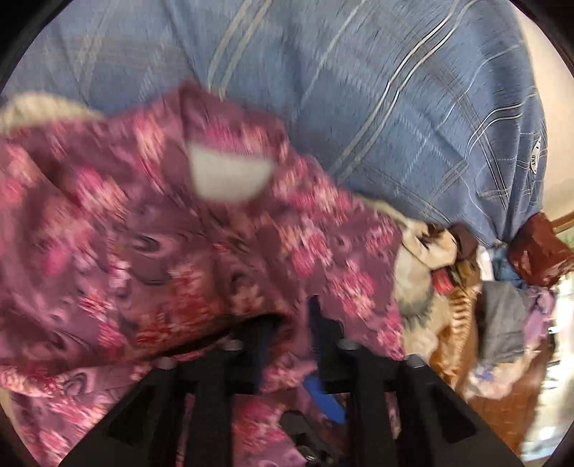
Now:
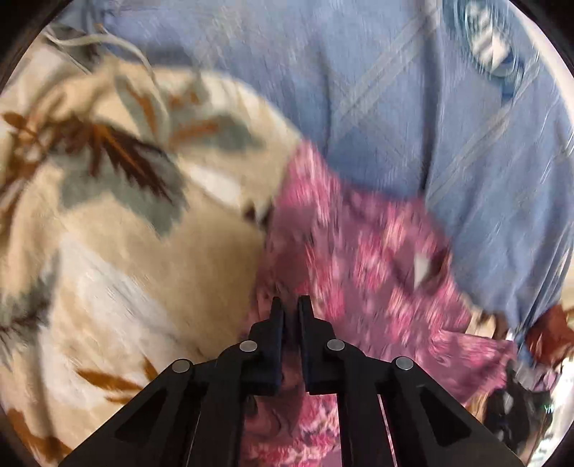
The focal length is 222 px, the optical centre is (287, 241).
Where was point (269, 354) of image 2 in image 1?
on the gripper
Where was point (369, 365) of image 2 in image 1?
on the gripper
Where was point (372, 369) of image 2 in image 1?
on the gripper
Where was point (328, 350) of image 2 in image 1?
on the gripper
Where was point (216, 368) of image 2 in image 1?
on the gripper
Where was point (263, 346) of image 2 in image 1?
on the gripper
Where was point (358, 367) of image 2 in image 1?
on the gripper
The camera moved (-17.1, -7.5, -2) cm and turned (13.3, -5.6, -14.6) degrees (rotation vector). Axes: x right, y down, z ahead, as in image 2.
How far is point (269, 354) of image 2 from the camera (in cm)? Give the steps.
Same point in image 1: it moves with the camera, so can't triangulate
Depth by eye ≈ 7.8 cm
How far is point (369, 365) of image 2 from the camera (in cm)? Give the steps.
Same point in image 1: it moves with the camera, so can't triangulate
Depth by eye ≈ 6.7 cm
